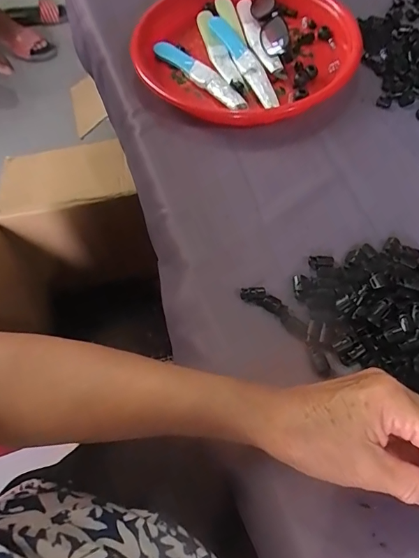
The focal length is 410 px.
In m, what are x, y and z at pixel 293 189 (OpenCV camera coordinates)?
(0.081, -0.086, 0.394)

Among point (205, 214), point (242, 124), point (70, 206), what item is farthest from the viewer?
point (70, 206)

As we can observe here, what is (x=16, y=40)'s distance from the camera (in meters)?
1.330

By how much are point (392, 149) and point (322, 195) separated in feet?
0.321

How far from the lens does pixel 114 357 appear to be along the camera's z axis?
0.985ft

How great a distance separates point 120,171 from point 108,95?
41.9cm

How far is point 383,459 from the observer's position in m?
0.235

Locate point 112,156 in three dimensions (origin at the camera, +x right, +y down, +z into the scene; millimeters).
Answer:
(-206, -260, 878)

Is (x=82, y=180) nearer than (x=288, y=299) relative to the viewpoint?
No

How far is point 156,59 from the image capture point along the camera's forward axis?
51.3 cm

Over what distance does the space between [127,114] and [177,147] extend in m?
0.096

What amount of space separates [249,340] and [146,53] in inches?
15.29

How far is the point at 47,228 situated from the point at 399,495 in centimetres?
69.3

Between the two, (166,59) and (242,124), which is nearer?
(242,124)

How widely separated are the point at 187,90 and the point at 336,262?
0.278 metres

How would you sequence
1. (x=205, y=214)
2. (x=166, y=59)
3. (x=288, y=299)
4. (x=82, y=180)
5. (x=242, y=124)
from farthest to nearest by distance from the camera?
(x=82, y=180), (x=166, y=59), (x=242, y=124), (x=205, y=214), (x=288, y=299)

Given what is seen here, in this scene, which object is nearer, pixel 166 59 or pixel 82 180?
pixel 166 59

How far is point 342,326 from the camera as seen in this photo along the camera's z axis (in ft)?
1.057

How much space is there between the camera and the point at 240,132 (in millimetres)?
419

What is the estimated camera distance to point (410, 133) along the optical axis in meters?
0.430

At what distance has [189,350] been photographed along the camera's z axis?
1.127 ft

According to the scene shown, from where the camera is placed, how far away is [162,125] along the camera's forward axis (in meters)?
0.449

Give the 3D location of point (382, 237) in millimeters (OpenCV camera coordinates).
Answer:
(155, -38, 366)
